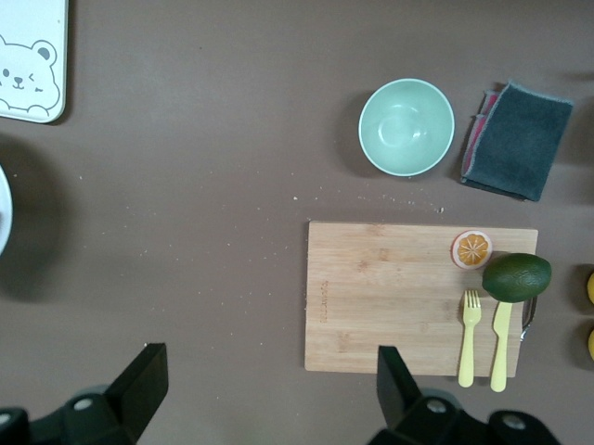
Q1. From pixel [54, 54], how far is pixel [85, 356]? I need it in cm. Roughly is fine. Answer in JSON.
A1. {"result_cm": 47}

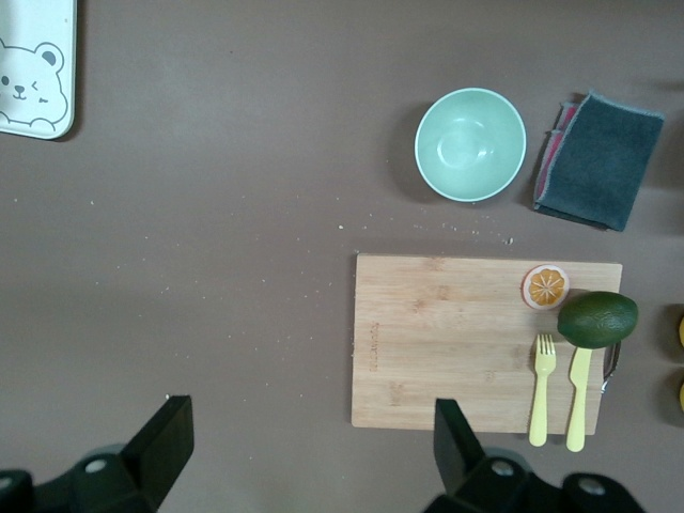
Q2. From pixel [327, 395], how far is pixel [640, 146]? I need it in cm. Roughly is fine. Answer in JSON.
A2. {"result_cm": 50}

